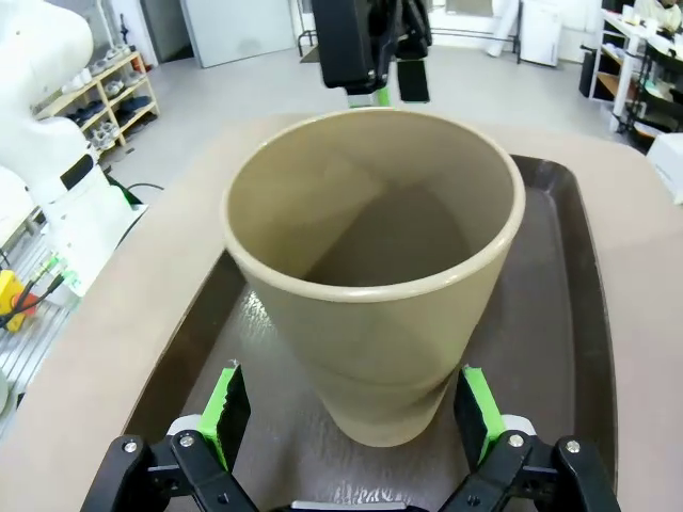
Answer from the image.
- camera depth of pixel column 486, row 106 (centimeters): 228.9
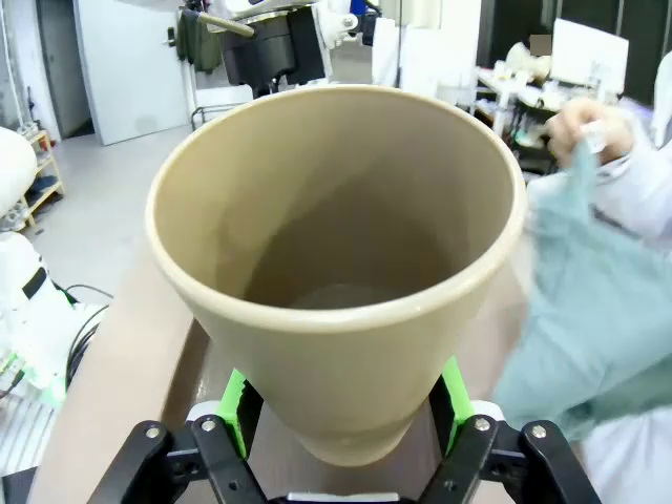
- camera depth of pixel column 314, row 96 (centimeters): 10.3
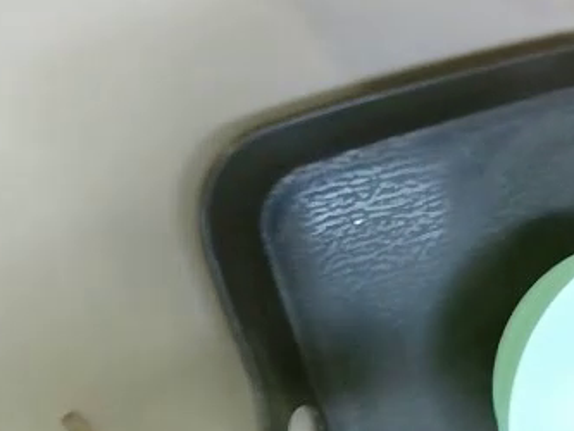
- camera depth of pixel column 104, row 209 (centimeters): 20.9
